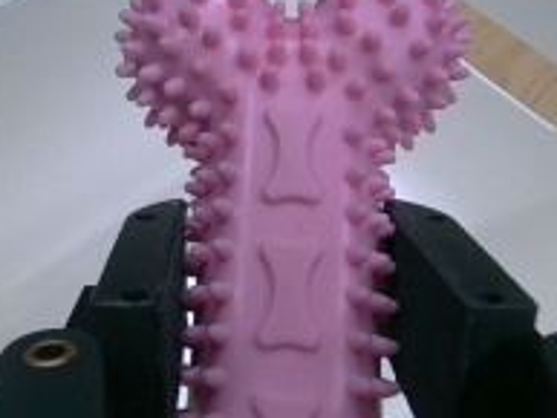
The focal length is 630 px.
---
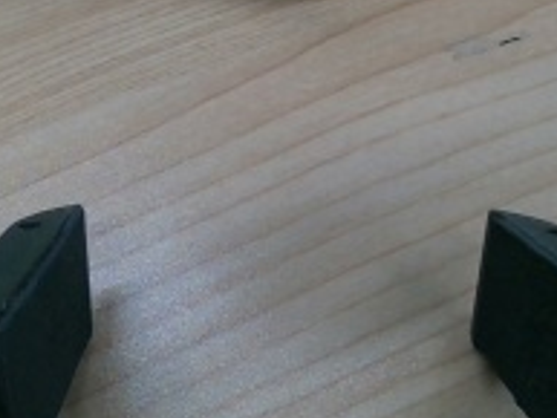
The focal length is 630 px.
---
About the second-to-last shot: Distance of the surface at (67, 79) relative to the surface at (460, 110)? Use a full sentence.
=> The surface at (67, 79) lies at a distance from the surface at (460, 110) of about 168 mm.
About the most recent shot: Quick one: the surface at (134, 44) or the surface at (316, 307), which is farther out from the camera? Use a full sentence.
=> Measured from the camera, the farther of the surface at (316, 307) and the surface at (134, 44) is the surface at (134, 44).
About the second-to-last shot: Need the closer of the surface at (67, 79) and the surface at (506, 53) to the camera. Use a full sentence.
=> When the surface at (67, 79) and the surface at (506, 53) are compared by distance to the camera, the closer is the surface at (67, 79).
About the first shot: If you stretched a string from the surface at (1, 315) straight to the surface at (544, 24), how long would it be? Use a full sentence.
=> Measured point to point, the surface at (1, 315) and the surface at (544, 24) are 246 mm apart.
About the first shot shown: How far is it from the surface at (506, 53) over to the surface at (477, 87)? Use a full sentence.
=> The segment joining the surface at (506, 53) and the surface at (477, 87) has a length of 153 mm.
